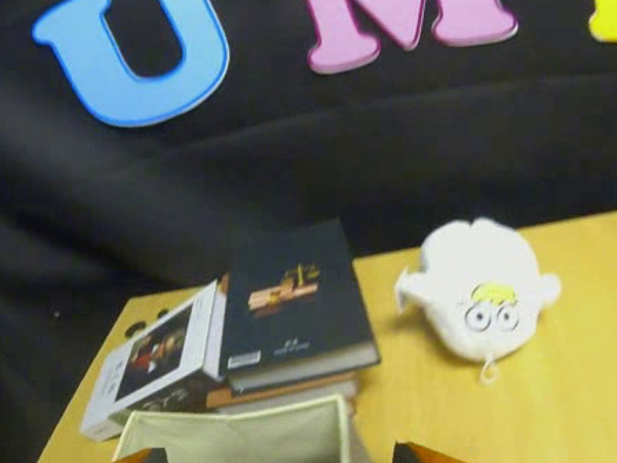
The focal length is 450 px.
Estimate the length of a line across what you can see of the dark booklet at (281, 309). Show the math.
Actual size ≈ 16.3 cm
Endpoints: (225, 323), (360, 291)
Size in the image = √((360 - 225)² + (323 - 291)²) = 139 px
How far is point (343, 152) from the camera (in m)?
0.732
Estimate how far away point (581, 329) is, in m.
0.473
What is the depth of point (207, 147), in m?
0.742
